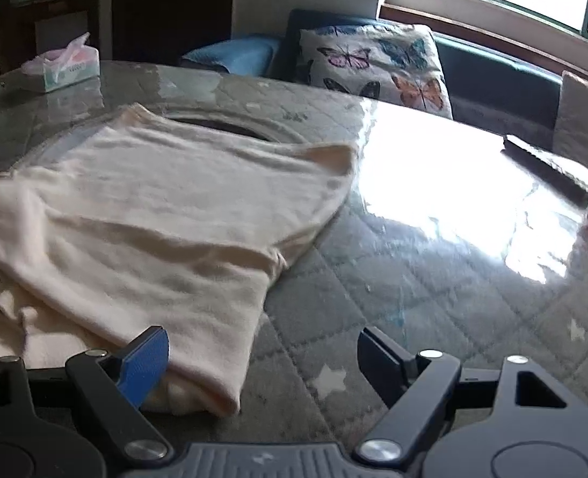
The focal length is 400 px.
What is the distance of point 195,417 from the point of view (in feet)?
0.55

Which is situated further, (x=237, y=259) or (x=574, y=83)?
(x=574, y=83)

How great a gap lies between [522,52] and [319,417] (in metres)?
2.39

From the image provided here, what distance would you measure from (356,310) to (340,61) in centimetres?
145.4

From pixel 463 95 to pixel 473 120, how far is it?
0.415 feet

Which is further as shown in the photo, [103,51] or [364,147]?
[103,51]

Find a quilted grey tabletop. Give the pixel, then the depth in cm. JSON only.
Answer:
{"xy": [451, 295], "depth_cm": 25.9}

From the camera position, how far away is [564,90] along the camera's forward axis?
4.726 feet

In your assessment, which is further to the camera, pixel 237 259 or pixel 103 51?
pixel 103 51

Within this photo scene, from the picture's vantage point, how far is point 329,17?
1692 millimetres

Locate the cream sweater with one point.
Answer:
(155, 220)

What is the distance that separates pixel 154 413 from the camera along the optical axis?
6.51 inches

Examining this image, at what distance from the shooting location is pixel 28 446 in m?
0.05

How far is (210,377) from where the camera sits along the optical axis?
165mm

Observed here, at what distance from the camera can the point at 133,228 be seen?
0.827ft

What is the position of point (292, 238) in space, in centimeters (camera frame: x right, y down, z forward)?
(-0.1, 0.0, 26.7)

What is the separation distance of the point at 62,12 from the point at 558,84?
8.977 feet

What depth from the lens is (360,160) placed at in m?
0.41

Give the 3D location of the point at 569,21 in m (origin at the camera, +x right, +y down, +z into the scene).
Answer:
(1.879, -1.429, 1.885)
